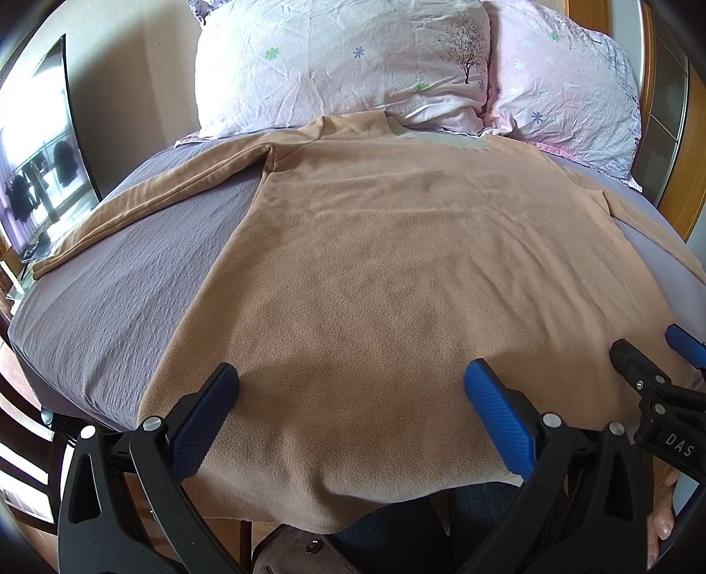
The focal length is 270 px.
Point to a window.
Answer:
[40,155]

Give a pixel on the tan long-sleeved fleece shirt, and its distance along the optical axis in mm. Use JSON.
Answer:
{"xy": [397, 274], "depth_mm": 152}

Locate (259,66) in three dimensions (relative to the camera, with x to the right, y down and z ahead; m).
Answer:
(-0.142, -0.340, 0.299)

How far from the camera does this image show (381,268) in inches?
6.12

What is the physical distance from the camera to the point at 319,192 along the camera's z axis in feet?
0.702

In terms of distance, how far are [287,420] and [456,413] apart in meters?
0.069

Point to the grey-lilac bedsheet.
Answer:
(110, 318)

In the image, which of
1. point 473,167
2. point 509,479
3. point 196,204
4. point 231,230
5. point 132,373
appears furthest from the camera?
point 473,167

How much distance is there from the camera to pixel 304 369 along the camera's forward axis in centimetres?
11.4

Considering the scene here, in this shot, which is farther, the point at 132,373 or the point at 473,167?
the point at 473,167

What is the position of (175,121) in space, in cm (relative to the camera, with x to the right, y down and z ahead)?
(-45.2, -42.9, 49.7)

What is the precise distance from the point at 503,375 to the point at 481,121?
456mm

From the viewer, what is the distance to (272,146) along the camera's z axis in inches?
9.23

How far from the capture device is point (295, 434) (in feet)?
0.310

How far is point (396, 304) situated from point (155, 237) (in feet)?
0.679

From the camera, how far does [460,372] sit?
0.112 m

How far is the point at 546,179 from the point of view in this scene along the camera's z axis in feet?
0.862

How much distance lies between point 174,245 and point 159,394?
0.127 metres

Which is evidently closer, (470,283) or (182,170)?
(470,283)

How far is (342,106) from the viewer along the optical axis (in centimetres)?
34.5
